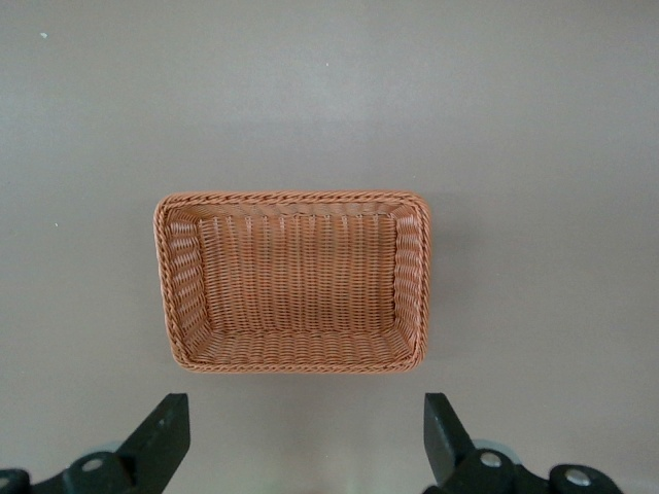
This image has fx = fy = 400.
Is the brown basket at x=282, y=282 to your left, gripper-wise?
yes
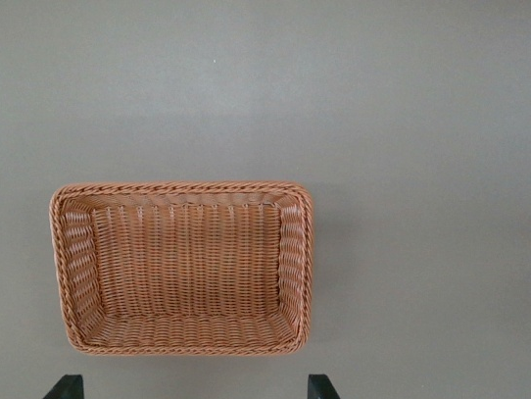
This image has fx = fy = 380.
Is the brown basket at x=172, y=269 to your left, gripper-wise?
yes
